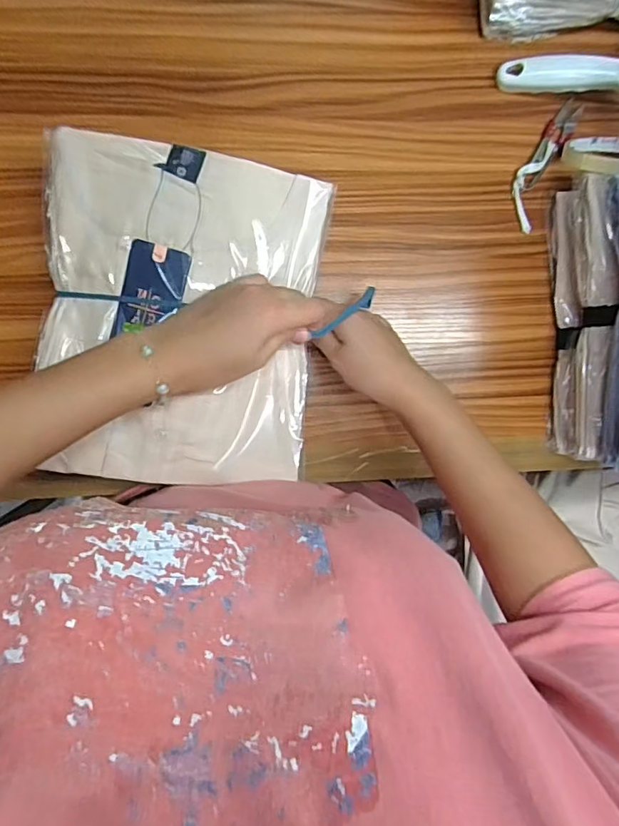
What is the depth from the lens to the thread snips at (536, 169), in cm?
51.1
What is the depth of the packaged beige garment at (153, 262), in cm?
41.9
